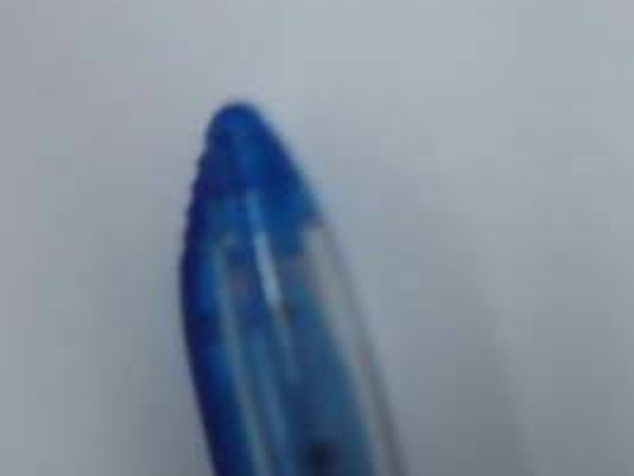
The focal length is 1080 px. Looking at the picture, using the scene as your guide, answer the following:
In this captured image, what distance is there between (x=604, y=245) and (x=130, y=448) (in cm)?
5.3

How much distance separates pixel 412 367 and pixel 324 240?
0.052 feet

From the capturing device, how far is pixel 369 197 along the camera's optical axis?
0.114 m

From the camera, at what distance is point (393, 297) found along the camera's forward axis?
0.112m

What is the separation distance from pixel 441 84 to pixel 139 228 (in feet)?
0.113

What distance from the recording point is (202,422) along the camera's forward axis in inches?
4.20

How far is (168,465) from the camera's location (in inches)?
4.44

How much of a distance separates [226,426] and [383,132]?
0.034m

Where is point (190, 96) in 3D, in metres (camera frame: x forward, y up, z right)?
(0.117, 0.014, -0.013)

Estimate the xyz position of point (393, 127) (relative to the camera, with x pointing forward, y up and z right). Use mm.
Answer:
(114, 11, 8)

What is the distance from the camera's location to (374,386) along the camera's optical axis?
11.1 centimetres

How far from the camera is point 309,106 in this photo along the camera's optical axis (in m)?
0.115

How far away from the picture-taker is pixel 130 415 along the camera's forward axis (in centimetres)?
11.4

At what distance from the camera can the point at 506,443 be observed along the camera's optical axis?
109mm

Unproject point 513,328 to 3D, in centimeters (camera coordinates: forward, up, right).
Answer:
(11.1, -0.9, 2.0)

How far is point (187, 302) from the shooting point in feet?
0.348

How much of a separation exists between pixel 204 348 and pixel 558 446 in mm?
37

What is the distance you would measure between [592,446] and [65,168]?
0.061 metres
